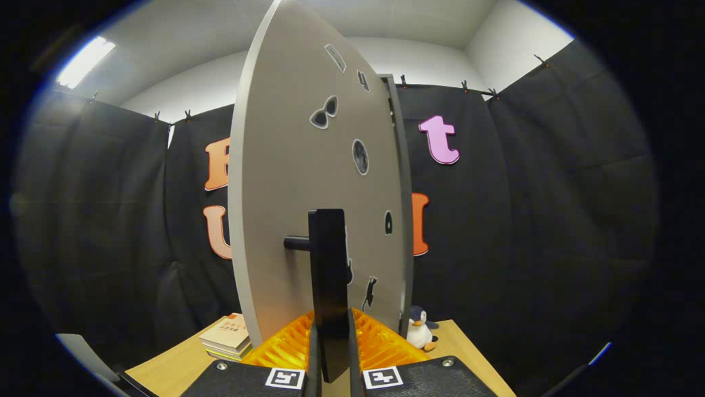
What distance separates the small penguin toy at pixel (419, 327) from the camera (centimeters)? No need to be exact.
58cm

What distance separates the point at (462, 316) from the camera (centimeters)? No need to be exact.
80cm

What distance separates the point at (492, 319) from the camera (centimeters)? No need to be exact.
77cm

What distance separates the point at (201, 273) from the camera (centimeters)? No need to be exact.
86cm

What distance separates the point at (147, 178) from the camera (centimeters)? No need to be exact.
78cm

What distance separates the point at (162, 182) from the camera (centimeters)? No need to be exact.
87cm

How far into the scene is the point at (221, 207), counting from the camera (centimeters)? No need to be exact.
89cm

